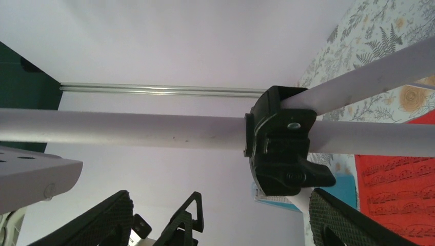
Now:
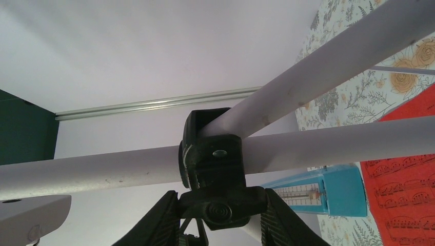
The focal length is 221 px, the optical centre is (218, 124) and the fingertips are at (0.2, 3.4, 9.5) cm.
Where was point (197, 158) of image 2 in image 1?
[272, 128]
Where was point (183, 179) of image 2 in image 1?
[249, 146]
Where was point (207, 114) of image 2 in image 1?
[286, 90]
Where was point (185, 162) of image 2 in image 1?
[259, 130]
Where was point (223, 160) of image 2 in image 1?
[292, 134]
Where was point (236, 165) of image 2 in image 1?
[303, 140]
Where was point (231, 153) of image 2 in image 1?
[302, 128]
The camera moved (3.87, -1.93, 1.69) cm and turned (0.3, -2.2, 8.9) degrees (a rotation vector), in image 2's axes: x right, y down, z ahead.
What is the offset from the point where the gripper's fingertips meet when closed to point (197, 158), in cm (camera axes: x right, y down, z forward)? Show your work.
In image 1: (272, 128)
Lens distortion: small
Corrected for the turn = (272, 128) rotated by (-0.3, 2.2, -8.9) degrees = (281, 120)
Disparity in x = 281 − 197 = 84 px
Pixels from centre = 281 − 218 = 63 px
Depth = (focal length × move right − pixels from centre × move ahead) / disparity = (221 × 3.87 − 63 × 1.69) / 84 = (855.27 − 106.47) / 84 = 748.8 / 84 = 8.9 cm
Right of the camera = (x − centre x) × depth / focal length = (197 − 218) × 8.9 / 221 = -0.8 cm
Down from the camera = (y − centre y) × depth / focal length = (158 − 124) × 8.9 / 221 = 1.4 cm
Offset = (right, down, depth) − fingertips = (-0.8, 1.4, 8.9) − (0.2, 3.4, 9.5) = (-1.0, -2.0, -0.6) cm
Is that point where the fingertips would close? no
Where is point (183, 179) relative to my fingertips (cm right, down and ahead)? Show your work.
In image 1: (249, 146)
Lens distortion: small
Corrected for the turn = (249, 146) rotated by (-0.3, 2.2, -8.9) degrees = (261, 142)
Disparity in x = 261 − 183 = 78 px
Pixels from centre = 261 − 218 = 43 px
Depth = (focal length × move right − pixels from centre × move ahead) / disparity = (221 × 3.87 − 43 × 1.69) / 78 = (855.27 − 72.67) / 78 = 782.6 / 78 = 10.0 cm
Right of the camera = (x − centre x) × depth / focal length = (183 − 218) × 10.0 / 221 = -1.6 cm
Down from the camera = (y − centre y) × depth / focal length = (179 − 124) × 10.0 / 221 = 2.5 cm
Offset = (right, down, depth) − fingertips = (-1.6, 2.5, 10.0) − (0.2, 3.4, 9.5) = (-1.8, -0.9, 0.5) cm
Is that point where the fingertips would close? maybe
